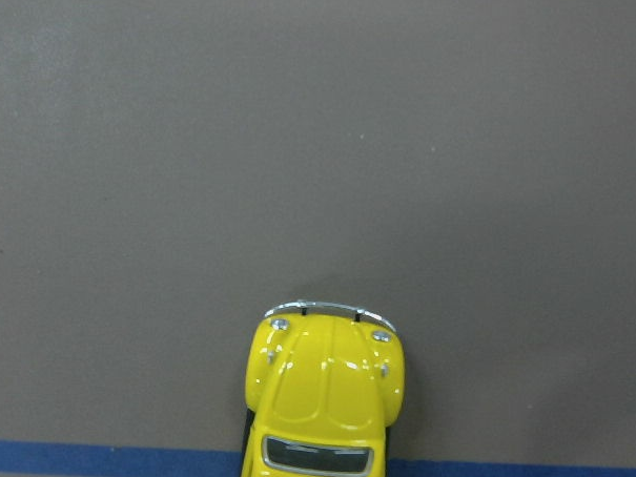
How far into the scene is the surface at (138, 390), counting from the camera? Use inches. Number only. 6.5
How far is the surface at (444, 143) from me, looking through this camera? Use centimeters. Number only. 18.2
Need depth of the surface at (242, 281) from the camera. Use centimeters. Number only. 17.1
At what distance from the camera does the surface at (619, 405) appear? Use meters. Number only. 0.166
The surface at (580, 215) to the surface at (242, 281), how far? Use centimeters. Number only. 12.5
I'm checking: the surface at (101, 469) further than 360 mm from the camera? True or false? False
